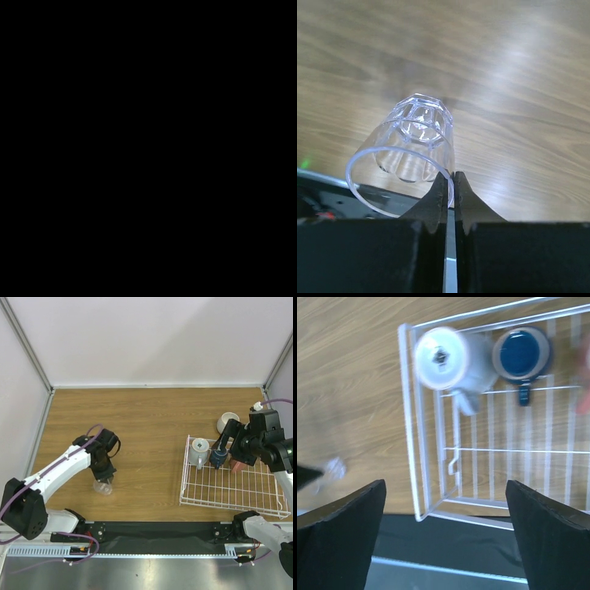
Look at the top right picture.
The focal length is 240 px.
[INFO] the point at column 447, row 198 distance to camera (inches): 3.9
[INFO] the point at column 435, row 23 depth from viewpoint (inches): 6.1
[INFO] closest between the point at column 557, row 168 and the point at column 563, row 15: point at column 563, row 15
